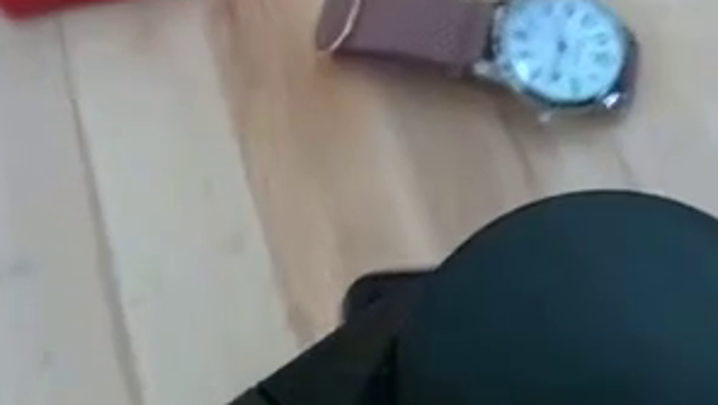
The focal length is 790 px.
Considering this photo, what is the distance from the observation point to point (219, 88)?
256 mm

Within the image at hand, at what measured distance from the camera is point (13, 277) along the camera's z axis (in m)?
0.250

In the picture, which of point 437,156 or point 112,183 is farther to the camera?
point 112,183

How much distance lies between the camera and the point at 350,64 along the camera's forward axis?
248mm

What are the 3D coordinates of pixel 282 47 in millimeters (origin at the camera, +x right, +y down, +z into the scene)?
(-23, -49, 256)

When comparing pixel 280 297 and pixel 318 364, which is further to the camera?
pixel 280 297

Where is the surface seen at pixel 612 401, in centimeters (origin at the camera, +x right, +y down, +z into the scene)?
(2.4, 1.9, 7.2)

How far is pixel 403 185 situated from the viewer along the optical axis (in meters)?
0.231

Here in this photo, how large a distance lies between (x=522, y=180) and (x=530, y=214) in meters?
0.143

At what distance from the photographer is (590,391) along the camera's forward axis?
0.241 feet

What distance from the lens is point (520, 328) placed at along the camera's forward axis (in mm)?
78

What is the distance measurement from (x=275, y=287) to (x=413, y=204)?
45 millimetres

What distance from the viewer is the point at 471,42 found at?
22.1 centimetres

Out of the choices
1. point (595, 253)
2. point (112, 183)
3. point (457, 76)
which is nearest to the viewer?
point (595, 253)

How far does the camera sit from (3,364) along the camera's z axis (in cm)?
24.1

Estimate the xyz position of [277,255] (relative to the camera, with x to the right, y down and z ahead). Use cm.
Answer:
(-2.2, 1.5, 23.3)

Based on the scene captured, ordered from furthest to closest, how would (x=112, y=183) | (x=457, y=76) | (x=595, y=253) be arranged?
(x=112, y=183) → (x=457, y=76) → (x=595, y=253)

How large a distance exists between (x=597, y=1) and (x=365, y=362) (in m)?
0.170

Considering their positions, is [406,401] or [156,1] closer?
[406,401]

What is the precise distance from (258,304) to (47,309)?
6.1 cm

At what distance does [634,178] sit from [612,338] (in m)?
0.152

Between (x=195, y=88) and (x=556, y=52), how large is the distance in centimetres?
11.3

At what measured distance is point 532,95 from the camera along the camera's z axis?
21.3 cm
